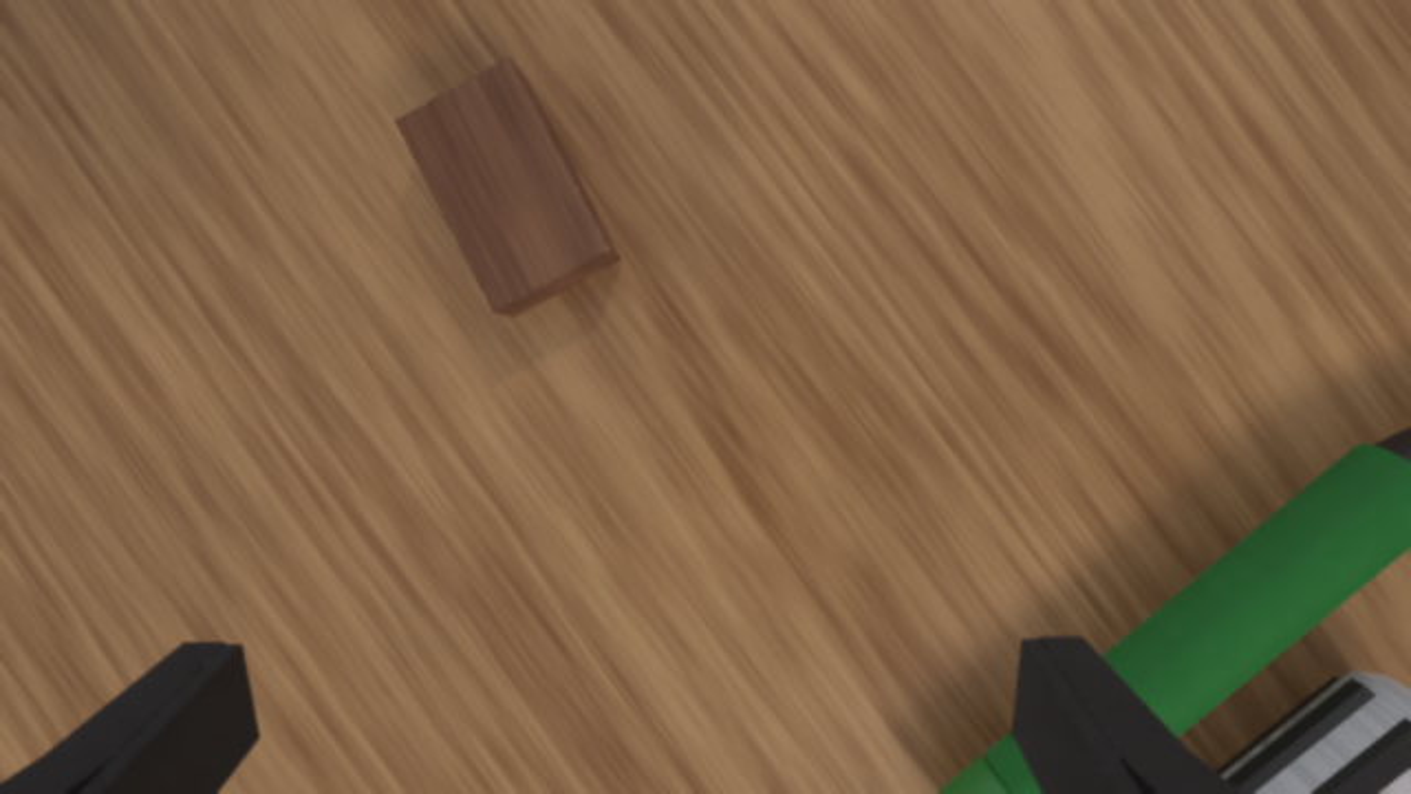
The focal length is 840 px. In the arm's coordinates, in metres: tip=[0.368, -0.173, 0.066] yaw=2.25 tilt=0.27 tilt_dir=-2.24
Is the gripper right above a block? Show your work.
Block: pixel (508, 188)
Spot straight below the gripper: (689, 555)
Gap right in the image ~ -0.033 m
Gap up in the image ~ 0.073 m
Image right, in the arm's axes = (cos(yaw), sin(yaw)) = (cos(2.25), sin(2.25)) = (-0.628, 0.778)
Image up, in the arm's axes = (-sin(yaw), cos(yaw)) = (-0.778, -0.628)
Move = gap right * image right + gap up * image up = -0.033 * (-0.628, 0.778) + 0.073 * (-0.778, -0.628) = (-0.036, -0.072) m
New position = tip + move = (0.368, -0.173) + (-0.036, -0.072) = (0.332, -0.245) m
Distance to move = sqrt((-0.036)**2 + (-0.072)**2) = 0.080 m
Lined up (within 0.02 m)? 0.080 >= 0.02, so no
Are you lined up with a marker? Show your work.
Marker: pixel (1251, 601)
Spot straight below the gripper: (689, 555)
Gap right in the image ~ 0.103 m
Gap up in the image ~ -0.005 m
Image right, in the arm's axes = (cos(yaw), sin(yaw)) = (cos(2.25), sin(2.25)) = (-0.628, 0.778)
Image up, in the arm's axes = (-sin(yaw), cos(yaw)) = (-0.778, -0.628)
Move = gap right * image right + gap up * image up = 0.103 * (-0.628, 0.778) + (-0.005) * (-0.778, -0.628) = (-0.061, 0.083) m
New position = tip + move = (0.368, -0.173) + (-0.061, 0.083) = (0.307, -0.090) m
Distance to move = sqrt((-0.061)**2 + 0.083**2) = 0.103 m
Lined up (within 0.02 m)? 0.103 >= 0.02, so no
